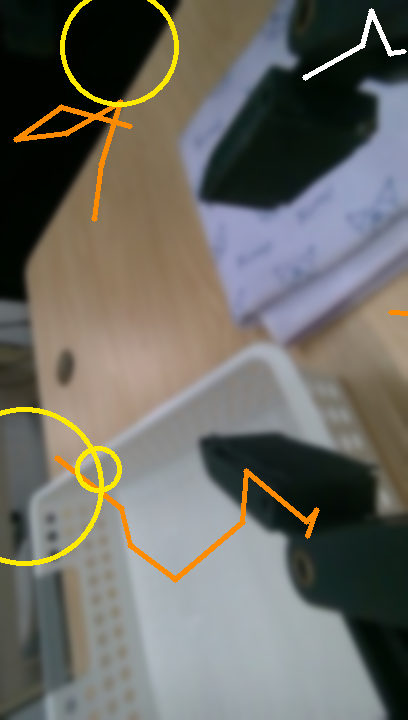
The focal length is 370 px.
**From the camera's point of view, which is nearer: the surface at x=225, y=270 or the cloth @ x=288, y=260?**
cloth @ x=288, y=260

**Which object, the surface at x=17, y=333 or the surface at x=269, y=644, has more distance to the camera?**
surface at x=17, y=333

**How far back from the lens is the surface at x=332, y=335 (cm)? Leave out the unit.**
23.2

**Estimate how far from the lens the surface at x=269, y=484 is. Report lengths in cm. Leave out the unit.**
6.9

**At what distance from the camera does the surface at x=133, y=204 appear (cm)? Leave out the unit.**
40.8

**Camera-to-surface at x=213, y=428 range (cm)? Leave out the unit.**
26.3

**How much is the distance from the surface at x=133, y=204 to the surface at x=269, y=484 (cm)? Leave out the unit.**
40.3

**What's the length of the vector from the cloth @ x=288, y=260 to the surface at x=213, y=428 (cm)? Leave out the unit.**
12.5

